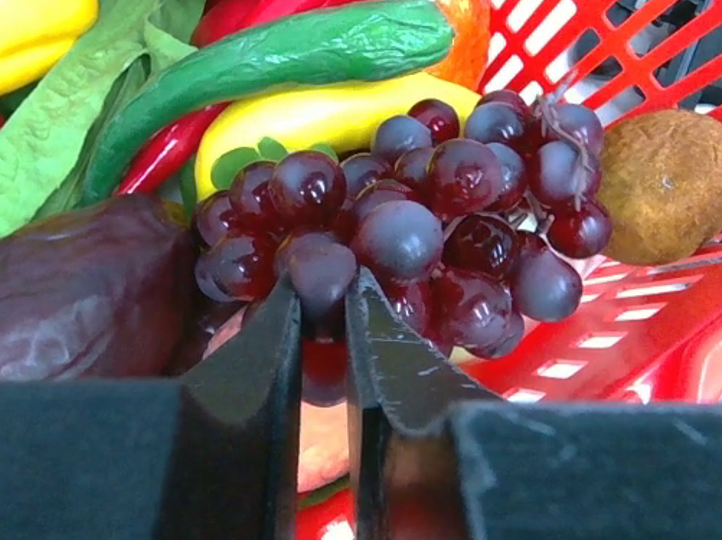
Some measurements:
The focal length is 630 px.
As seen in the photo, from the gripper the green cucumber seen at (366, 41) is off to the right.
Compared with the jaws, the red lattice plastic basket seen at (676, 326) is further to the right in the image.
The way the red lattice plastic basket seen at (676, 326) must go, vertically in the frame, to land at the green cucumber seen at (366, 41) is up.
